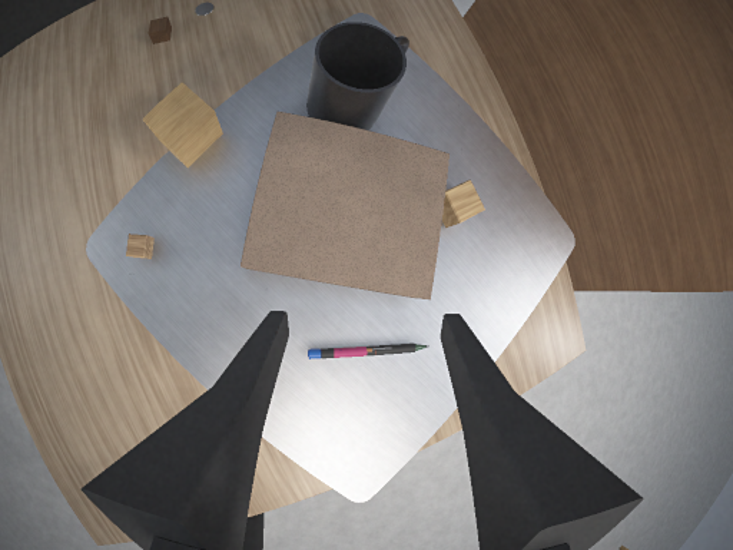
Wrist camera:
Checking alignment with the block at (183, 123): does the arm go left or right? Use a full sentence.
To reach the block at (183, 123), the hand has to go left.

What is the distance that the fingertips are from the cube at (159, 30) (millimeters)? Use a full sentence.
The straight-line distance between the gripper tips and the cube at (159, 30) is 404 mm.

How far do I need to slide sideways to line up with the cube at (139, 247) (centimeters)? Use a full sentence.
Seen from the wrist camera, the cube at (139, 247) is offset from the fingertips by 21 cm left.

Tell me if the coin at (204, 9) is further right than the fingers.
No

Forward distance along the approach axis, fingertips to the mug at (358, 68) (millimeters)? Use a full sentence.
Projected onto the approach axis, the distance from the fingertips to the mug at (358, 68) comes to 268 mm.

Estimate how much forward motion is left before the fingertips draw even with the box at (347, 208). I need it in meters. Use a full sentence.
Counting only the direction the gripper points, the box at (347, 208) is ahead of the jaw tips by 0.18 m.

